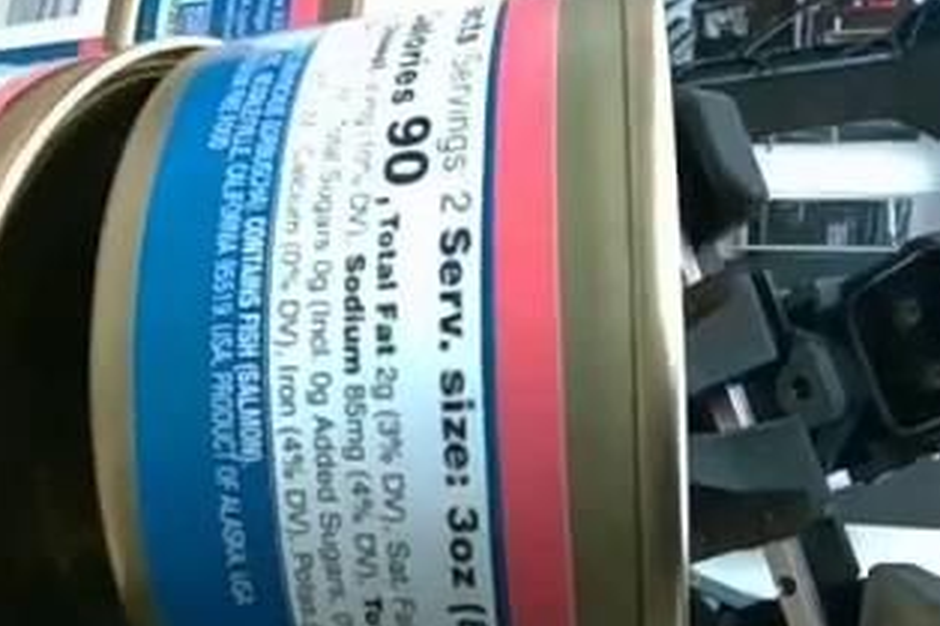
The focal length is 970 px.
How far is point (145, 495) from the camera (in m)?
0.08
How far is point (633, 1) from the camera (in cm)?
7.9
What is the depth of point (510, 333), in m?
0.07
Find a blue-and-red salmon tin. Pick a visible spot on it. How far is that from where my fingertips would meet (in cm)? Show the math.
Where the fingertips would meet: pixel (559, 603), depth ≈ 11.0 cm
Blue-and-red salmon tin: pixel (390, 429), depth ≈ 7.1 cm
Ahead = object depth − fingertip depth = 7.1 − 11.0 = -3.9 cm
Right of the fingertips ≈ -1.6 cm
Down from the fingertips ≈ -1.9 cm
Straight-line distance = √(ahead² + right² + down²) = √((-3.9)² + (-1.6)² + (-1.9)²) = 4.6 cm
